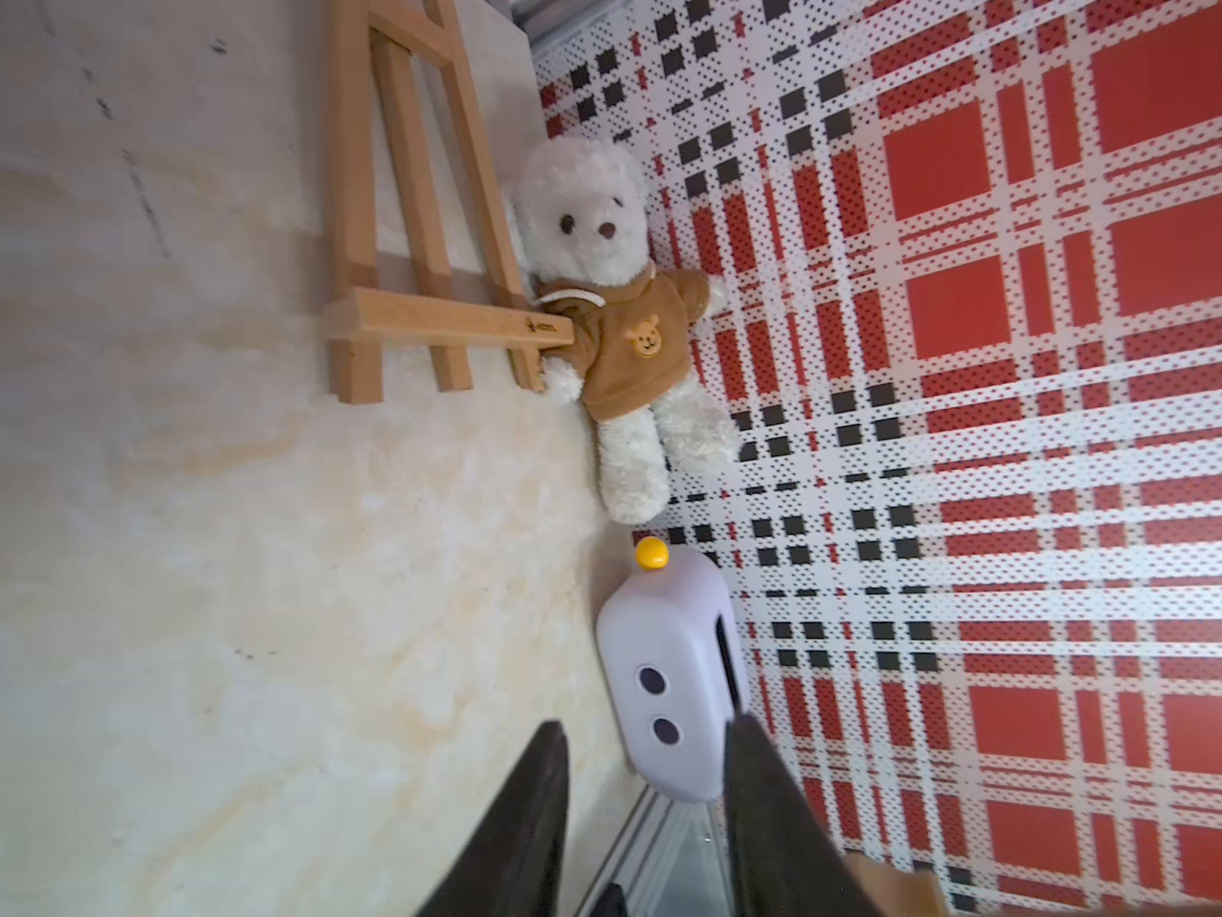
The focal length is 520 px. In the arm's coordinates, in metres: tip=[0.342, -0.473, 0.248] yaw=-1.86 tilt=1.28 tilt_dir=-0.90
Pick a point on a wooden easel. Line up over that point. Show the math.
Wooden easel: pixel (373, 316)
Spot straight below the gripper: (101, 728)
Offset right in the picture ≈ 0.026 m
Offset up in the picture ≈ 0.173 m
Picture right, in the arm's axes = (cos(yaw), sin(yaw)) = (cos(-1.86), sin(-1.86)) = (-0.285, -0.958)
Picture up, in the arm's axes = (-sin(yaw), cos(yaw)) = (0.958, -0.285)
Move = offset right · picture right + offset up · picture up = 0.026 · (-0.285, -0.958) + 0.173 · (0.958, -0.285) = (0.158, -0.074) m
New position = tip + move = (0.342, -0.473) + (0.158, -0.074) = (0.500, -0.547) m
Length of the move = √(0.158² + (-0.074)²) = 0.174 m
Lined up before the move (within 0.02 m)? 0.174 ≥ 0.02, so no
